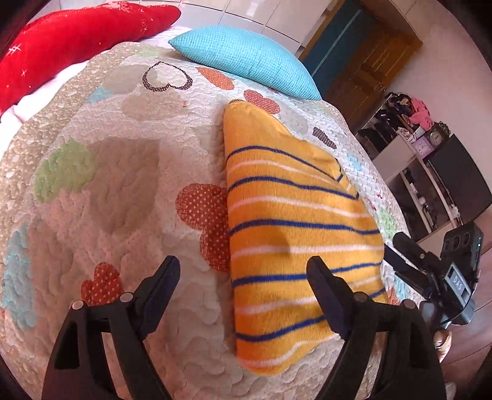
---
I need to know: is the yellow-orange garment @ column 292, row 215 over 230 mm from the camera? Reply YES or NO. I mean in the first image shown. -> NO
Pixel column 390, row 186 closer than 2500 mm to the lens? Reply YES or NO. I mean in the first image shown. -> YES
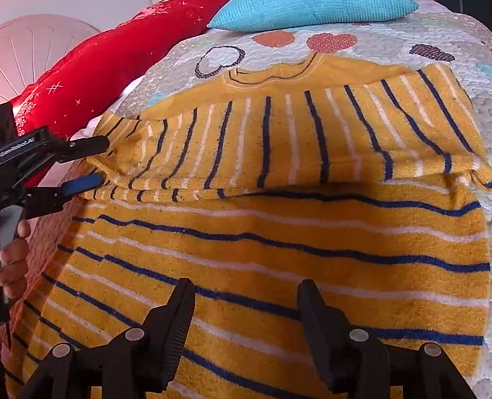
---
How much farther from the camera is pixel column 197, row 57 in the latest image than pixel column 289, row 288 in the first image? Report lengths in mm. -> 367 mm
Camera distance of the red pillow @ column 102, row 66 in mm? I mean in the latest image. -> 511 mm
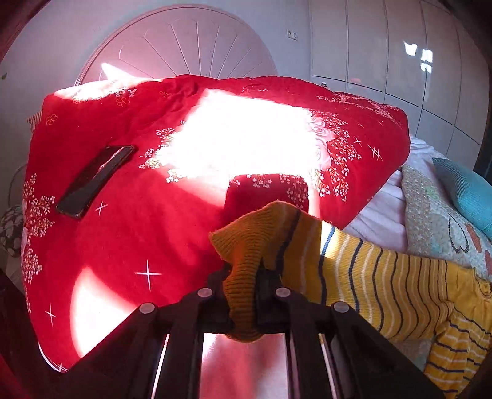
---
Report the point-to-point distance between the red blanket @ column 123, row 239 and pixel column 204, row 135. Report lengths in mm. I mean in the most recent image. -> 206 mm
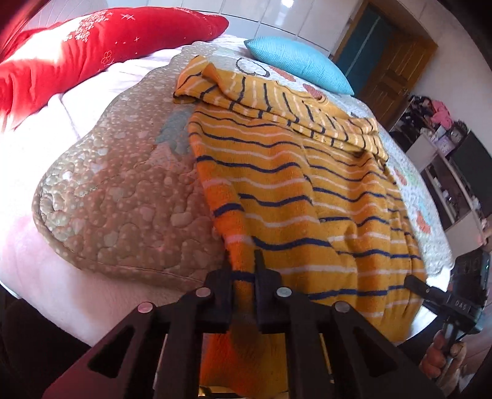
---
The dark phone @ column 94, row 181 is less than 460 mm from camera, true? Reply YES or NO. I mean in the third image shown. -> YES
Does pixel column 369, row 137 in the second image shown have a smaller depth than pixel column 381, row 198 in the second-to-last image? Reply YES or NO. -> YES
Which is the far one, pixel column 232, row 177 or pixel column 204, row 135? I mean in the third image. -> pixel column 204, row 135
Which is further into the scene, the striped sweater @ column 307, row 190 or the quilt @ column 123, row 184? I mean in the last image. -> the striped sweater
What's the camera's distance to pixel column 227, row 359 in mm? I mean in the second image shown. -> 118 mm
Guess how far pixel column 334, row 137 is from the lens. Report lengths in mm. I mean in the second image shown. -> 191 mm
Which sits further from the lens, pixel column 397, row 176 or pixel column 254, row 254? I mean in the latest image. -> pixel column 397, row 176
